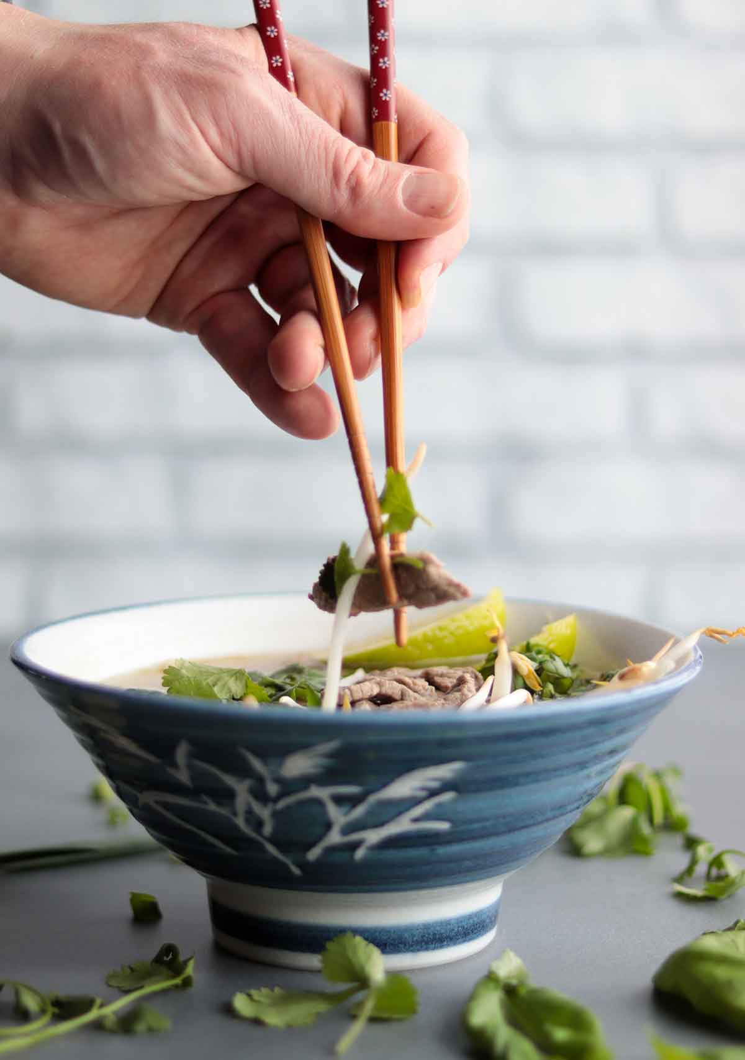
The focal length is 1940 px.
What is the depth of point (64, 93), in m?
0.637
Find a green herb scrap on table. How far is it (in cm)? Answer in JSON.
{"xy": [631, 813], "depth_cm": 68.1}
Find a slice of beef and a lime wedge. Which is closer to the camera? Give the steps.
Slice of beef: pixel (407, 584), depth ≈ 53.3 cm
Lime wedge: pixel (437, 638), depth ≈ 70.3 cm
Compare the depths: 53.3 < 70.3
Closer to the camera: slice of beef
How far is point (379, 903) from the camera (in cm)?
52.5
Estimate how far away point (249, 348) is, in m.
0.784
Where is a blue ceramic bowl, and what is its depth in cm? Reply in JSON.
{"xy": [340, 776], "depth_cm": 48.8}
